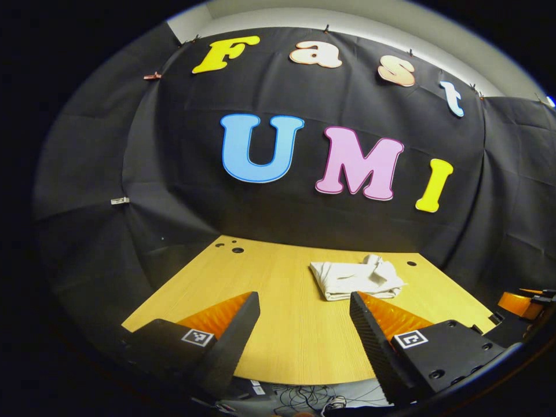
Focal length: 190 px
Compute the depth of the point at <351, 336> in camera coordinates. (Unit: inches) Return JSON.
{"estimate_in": 13.2}

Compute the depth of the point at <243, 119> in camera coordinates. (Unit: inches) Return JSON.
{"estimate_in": 26.4}

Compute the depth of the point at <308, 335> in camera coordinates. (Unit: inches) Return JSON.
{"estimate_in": 13.9}

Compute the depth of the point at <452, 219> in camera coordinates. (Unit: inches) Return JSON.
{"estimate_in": 27.3}

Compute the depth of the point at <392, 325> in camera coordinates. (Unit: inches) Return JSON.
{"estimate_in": 2.9}

